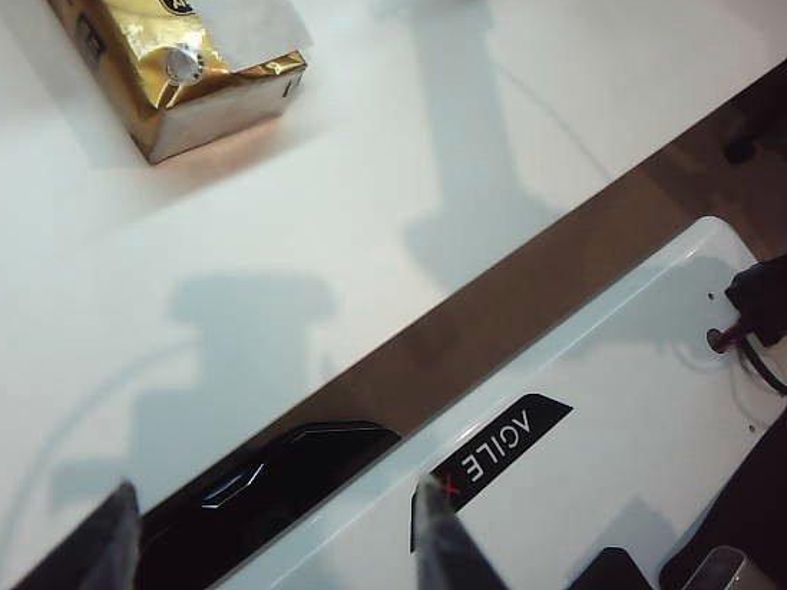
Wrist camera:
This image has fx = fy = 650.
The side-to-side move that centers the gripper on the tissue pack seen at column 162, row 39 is 8.9 centimetres to the left.
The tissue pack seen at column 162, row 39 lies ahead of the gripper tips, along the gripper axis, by 29.6 centimetres.
